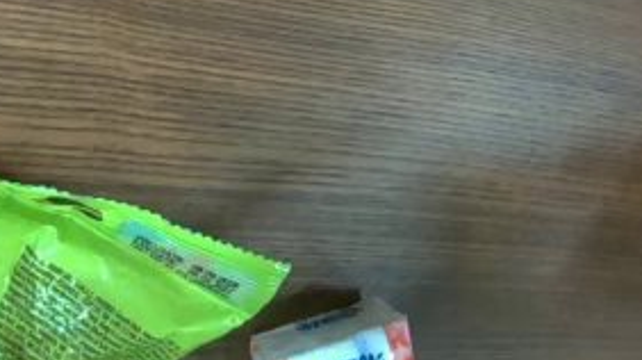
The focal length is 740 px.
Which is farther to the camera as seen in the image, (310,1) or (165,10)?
(310,1)

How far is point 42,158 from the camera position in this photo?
8.70 inches

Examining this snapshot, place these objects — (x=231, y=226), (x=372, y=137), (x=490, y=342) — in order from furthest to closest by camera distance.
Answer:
1. (x=490, y=342)
2. (x=372, y=137)
3. (x=231, y=226)

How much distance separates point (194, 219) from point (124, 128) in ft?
0.129

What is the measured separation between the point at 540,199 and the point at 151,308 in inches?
7.20

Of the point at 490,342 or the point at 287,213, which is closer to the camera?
the point at 287,213

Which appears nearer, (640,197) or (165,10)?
(165,10)

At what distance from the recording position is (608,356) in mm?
351

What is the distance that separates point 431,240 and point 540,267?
0.193ft

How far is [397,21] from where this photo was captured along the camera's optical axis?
0.274 meters

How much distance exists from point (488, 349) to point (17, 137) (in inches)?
8.13

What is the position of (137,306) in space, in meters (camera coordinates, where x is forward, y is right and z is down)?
(0.199, -0.050, 0.034)

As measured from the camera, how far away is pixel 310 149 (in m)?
0.265

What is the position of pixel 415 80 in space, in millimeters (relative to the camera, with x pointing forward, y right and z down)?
(281, 34, -37)

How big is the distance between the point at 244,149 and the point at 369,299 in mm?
76

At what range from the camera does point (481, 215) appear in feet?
1.000

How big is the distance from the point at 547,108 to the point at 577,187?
0.127ft

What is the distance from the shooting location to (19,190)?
7.46 inches

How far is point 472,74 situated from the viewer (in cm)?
29.3

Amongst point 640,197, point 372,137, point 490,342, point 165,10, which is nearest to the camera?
point 165,10

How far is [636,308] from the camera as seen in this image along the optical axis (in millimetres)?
355

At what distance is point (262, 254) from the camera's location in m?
0.262

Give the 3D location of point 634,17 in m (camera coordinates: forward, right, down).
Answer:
(0.329, 0.133, -0.070)
